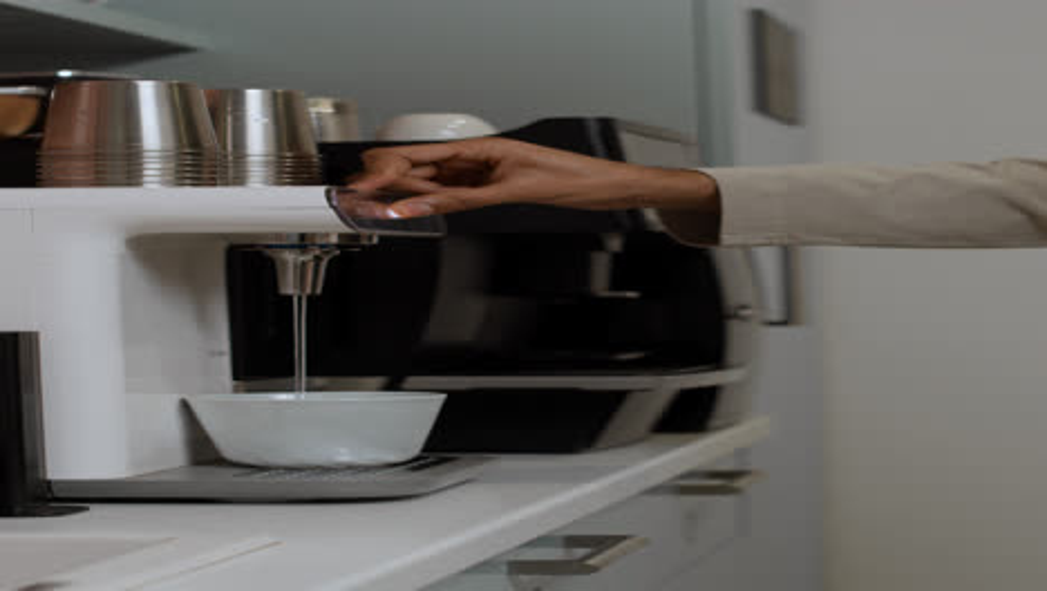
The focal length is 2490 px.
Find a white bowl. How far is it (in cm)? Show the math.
Position in the image: (318, 426)
Endpoints: (204, 428), (430, 426)
Size in the image = √((430 - 204)² + (428 - 426)²) = 226 px
Physical size ≈ 13.7 cm
Distance from the camera = focal length · physical size / size in the image = 2490 · 13.7 / 226 = 150.9 cm
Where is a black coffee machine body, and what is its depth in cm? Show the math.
Position in the image: (520, 316)
Endpoints: (233, 316), (752, 312)
Size in the image = √((752 - 233)² + (316 - 312)²) = 519 px
Physical size ≈ 36.1 cm
Distance from the camera = focal length · physical size / size in the image = 2490 · 36.1 / 519 = 173.2 cm
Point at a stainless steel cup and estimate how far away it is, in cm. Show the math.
Position in the image: (128, 135)
Endpoints: (43, 133), (215, 137)
Size in the image = √((215 - 43)² + (137 - 133)²) = 172 px
Physical size ≈ 10.3 cm
Distance from the camera = focal length · physical size / size in the image = 2490 · 10.3 / 172 = 149.1 cm
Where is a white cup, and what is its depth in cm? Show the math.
Position in the image: (435, 126)
Endpoints: (379, 128), (493, 126)
Size in the image = √((493 - 379)² + (128 - 126)²) = 114 px
Physical size ≈ 8.1 cm
Distance from the camera = focal length · physical size / size in the image = 2490 · 8.1 / 114 = 176.9 cm
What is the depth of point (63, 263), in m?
1.466
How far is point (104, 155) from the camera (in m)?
1.497
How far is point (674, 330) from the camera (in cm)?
175.7
